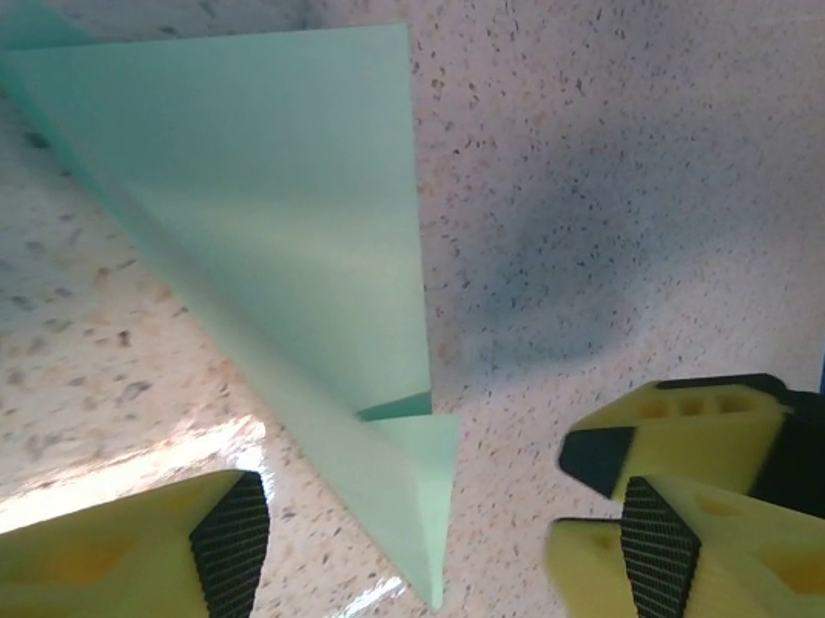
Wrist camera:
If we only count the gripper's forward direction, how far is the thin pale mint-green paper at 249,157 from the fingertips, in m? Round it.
Around 0.07 m.
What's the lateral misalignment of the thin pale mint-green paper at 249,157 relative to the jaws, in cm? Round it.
Left 5 cm.
